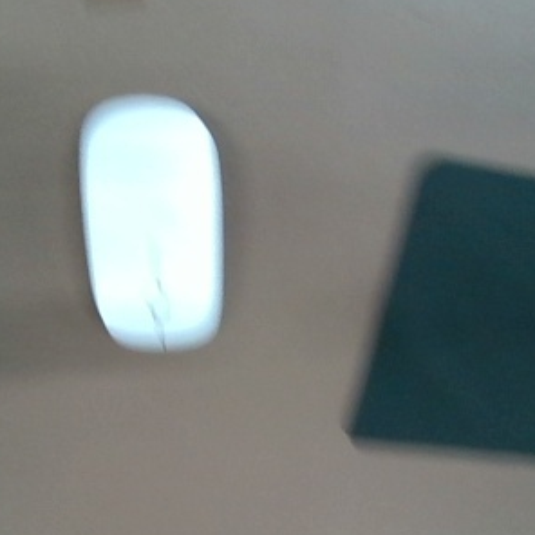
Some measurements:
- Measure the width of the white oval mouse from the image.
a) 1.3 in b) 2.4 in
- b
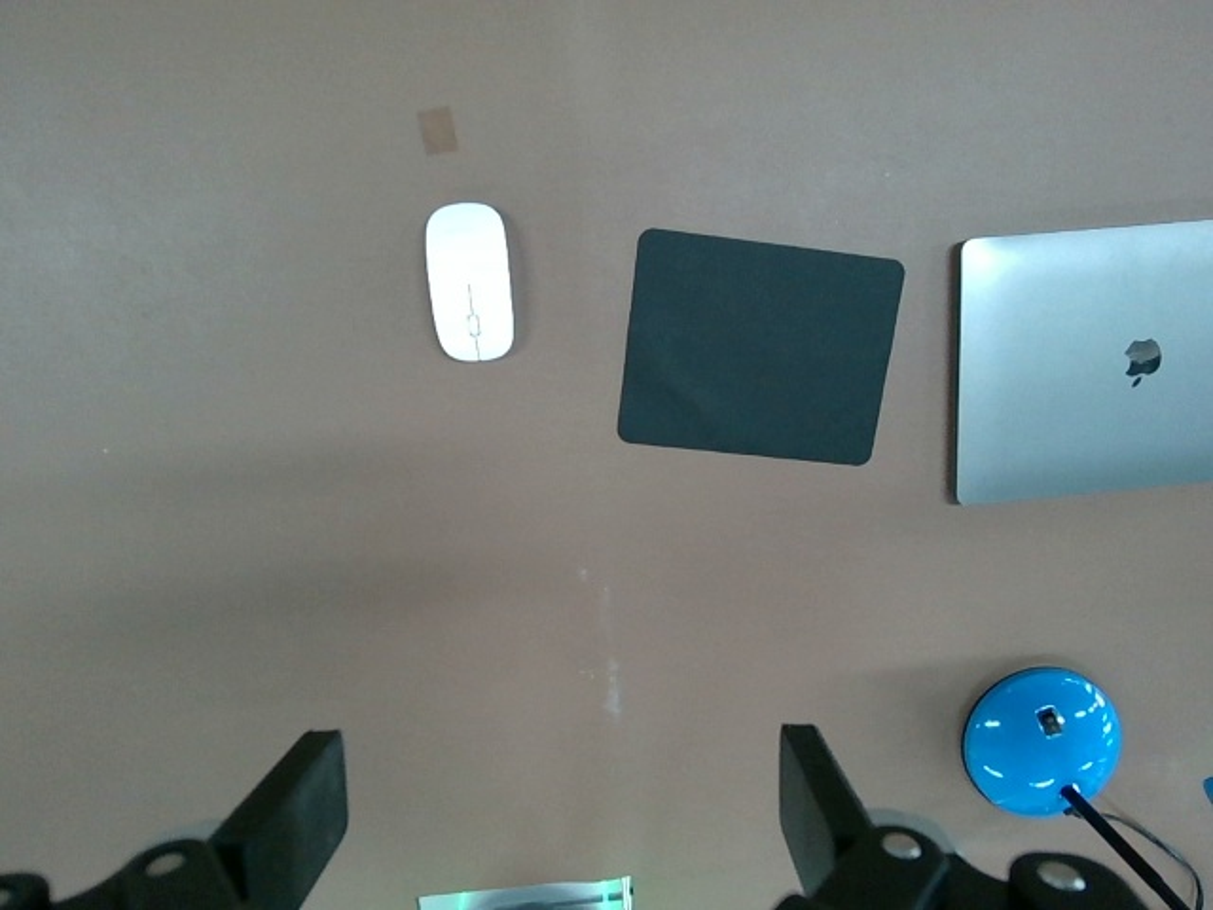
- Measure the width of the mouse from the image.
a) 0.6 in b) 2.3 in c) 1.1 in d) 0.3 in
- b
